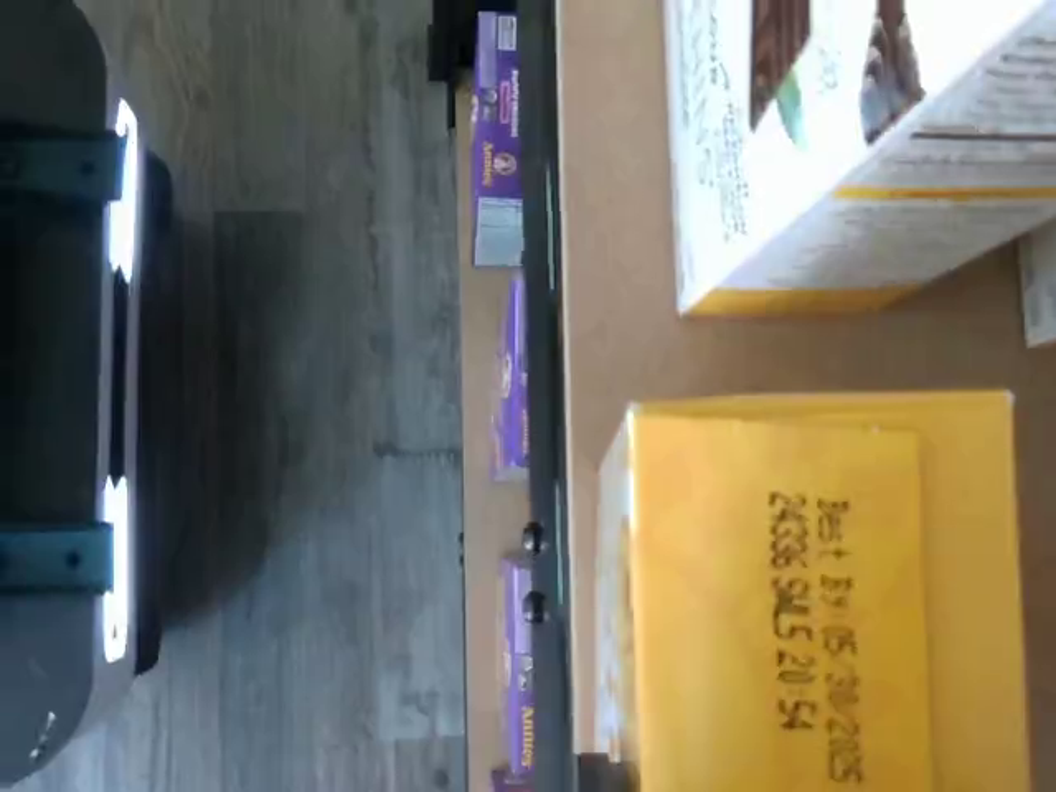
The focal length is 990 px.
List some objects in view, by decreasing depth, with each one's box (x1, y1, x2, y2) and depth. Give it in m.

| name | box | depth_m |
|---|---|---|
| purple box | [470, 12, 523, 267] | 0.736 |
| purple box | [492, 272, 530, 482] | 0.736 |
| purple box | [502, 556, 536, 777] | 0.698 |
| white and yellow box | [665, 0, 1056, 314] | 0.155 |

